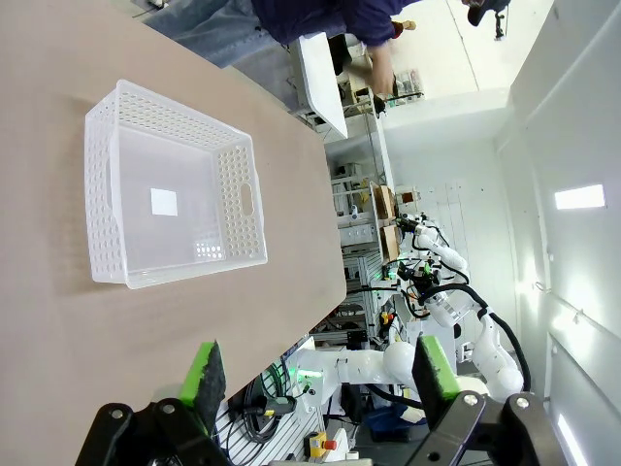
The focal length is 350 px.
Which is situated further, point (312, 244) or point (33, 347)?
point (312, 244)

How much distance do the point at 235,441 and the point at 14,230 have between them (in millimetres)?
667

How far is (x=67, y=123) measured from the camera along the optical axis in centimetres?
30.7

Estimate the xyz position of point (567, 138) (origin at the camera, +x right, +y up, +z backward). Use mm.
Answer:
(2301, 893, -2463)

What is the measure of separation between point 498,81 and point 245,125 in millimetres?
4479

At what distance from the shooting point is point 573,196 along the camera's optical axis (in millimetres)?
2547

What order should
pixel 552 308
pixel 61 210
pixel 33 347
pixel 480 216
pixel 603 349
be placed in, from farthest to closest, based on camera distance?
pixel 480 216, pixel 552 308, pixel 603 349, pixel 61 210, pixel 33 347

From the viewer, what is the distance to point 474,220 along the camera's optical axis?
15.660ft

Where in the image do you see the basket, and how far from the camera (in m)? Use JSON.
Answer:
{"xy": [244, 199], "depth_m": 0.570}

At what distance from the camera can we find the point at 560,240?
9.894 ft

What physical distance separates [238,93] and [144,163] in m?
0.335

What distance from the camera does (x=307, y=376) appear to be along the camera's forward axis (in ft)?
3.421

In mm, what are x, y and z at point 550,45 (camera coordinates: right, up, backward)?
(2062, 1654, -2174)

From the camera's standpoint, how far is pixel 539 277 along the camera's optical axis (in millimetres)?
3711

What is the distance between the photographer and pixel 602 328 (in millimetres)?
2145

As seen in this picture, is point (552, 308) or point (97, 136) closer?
point (97, 136)

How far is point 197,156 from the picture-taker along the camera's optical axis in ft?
1.742

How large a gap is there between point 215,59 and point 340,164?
149.18 inches
